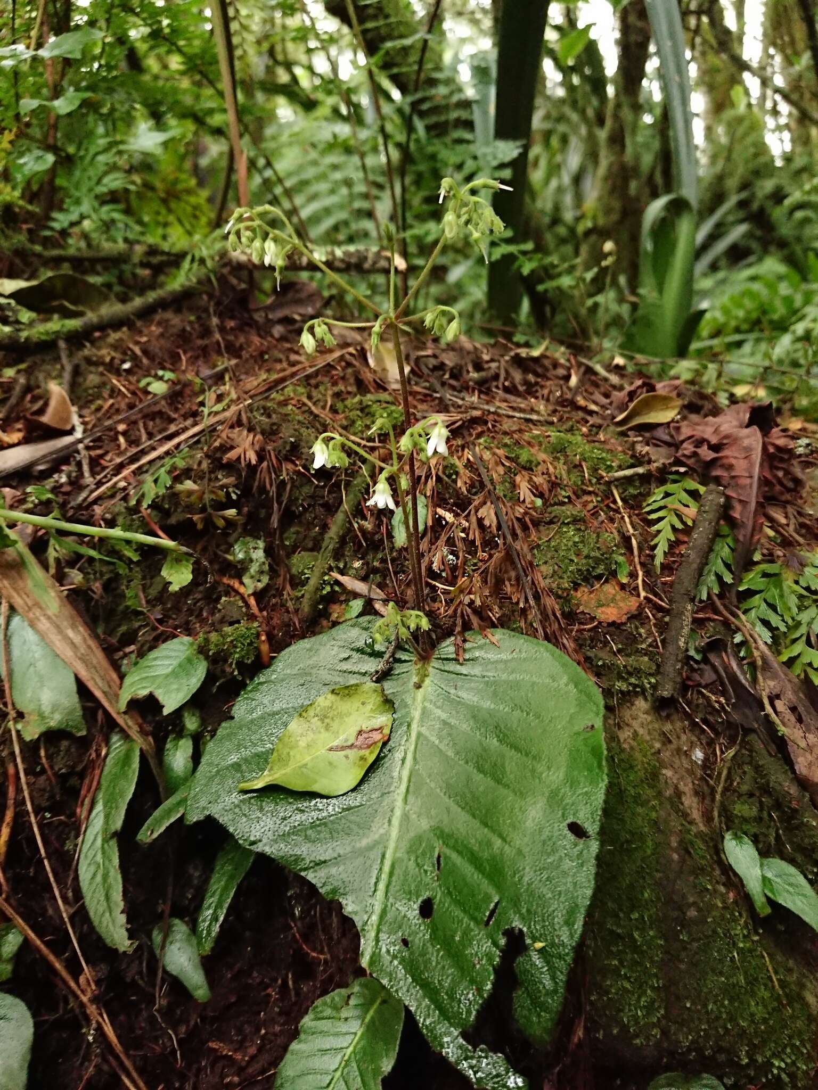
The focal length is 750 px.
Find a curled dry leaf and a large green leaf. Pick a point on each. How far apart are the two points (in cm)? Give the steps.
Curled dry leaf: pixel (741, 465), depth ≈ 44.0 cm
Large green leaf: pixel (106, 843), depth ≈ 36.0 cm
Offset across the image ≈ 39.0 cm
Depth offset = 44.0 − 36.0 = 8.0 cm
Distance = √(offset across the image² + depth offset²) = √(39.0² + 8.0²) = 39.8 cm
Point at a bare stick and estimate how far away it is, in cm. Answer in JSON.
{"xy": [686, 595], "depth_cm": 40.8}
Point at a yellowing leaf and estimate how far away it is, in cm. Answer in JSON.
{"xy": [329, 741], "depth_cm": 34.0}
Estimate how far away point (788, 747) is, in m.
0.378
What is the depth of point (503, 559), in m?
0.415
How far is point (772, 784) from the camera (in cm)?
37.3
